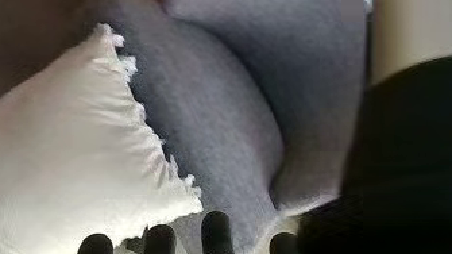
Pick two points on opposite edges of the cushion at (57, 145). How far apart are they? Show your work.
Physical span ≈ 31.6 cm
Opposite edges: (23, 84), (109, 237)
Span in the image = √((109 − 23)² + (237 − 84)²) = 176 px
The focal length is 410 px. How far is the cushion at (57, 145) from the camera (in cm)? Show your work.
Distance = focal length × physical span / span in the image = 410 × 31.6 / 176 = 73.6 cm
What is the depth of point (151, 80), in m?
0.797
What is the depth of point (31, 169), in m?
0.711
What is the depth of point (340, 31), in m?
1.198
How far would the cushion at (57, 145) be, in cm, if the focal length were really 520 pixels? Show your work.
Distance = focal length × physical span / span in the image = 520 × 31.6 / 176 = 93.4 cm
